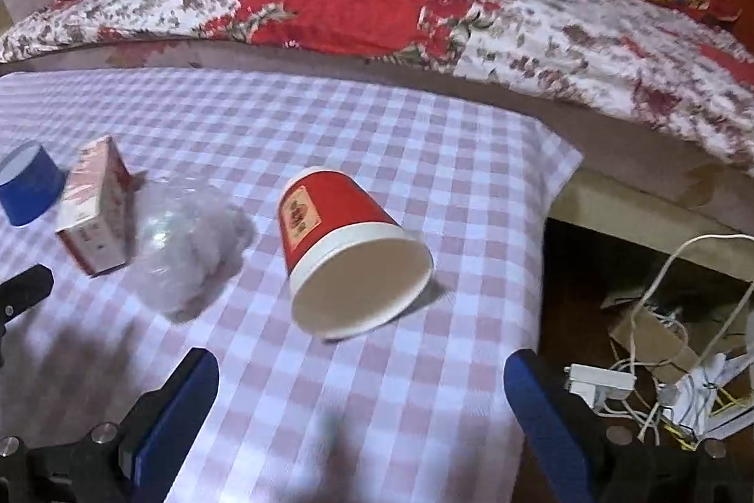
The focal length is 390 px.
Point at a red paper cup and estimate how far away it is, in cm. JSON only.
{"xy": [357, 270], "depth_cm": 17.8}
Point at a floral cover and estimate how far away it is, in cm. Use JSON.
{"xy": [531, 26], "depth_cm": 33.3}
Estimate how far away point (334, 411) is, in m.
0.182
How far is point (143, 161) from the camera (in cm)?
31.8
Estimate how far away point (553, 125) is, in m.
0.371
